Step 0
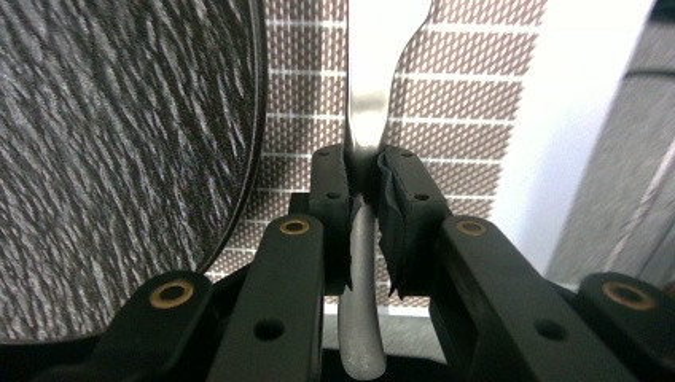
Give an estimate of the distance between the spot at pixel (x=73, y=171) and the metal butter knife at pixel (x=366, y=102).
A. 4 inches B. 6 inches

A

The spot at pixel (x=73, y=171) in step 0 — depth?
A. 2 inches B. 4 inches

B

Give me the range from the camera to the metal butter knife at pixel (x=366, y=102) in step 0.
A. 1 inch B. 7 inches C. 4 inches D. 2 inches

C

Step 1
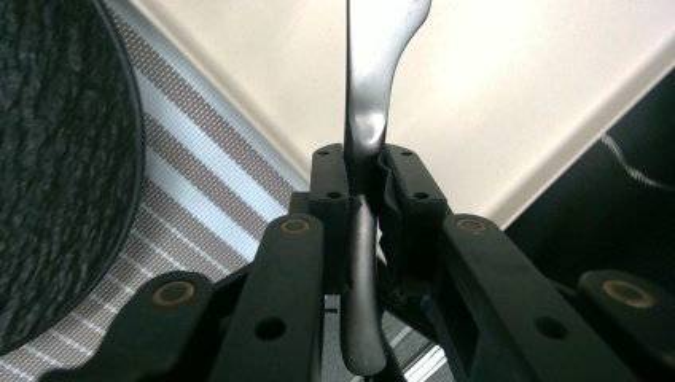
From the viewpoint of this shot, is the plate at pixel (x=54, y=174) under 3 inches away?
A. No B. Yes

A

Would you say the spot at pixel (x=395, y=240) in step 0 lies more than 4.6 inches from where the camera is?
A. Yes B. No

B

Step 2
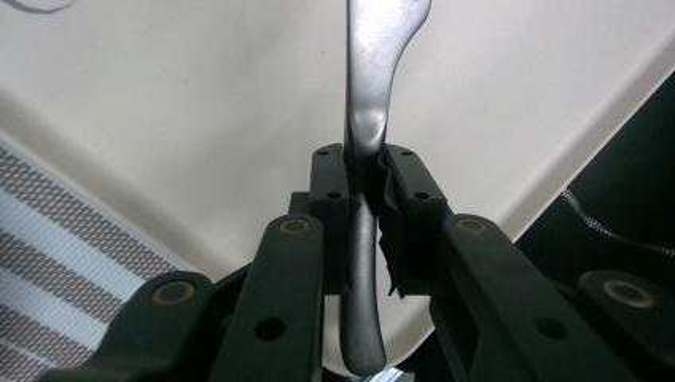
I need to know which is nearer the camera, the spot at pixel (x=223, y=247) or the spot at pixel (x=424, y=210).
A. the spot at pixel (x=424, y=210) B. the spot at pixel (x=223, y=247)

A

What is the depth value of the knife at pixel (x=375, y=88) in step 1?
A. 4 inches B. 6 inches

A

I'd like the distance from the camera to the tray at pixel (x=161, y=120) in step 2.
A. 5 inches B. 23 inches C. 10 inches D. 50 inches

A

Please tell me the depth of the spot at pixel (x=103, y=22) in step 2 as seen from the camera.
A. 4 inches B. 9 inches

A

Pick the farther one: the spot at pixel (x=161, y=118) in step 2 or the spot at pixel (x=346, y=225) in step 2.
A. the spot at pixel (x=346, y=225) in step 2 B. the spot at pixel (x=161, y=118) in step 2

B

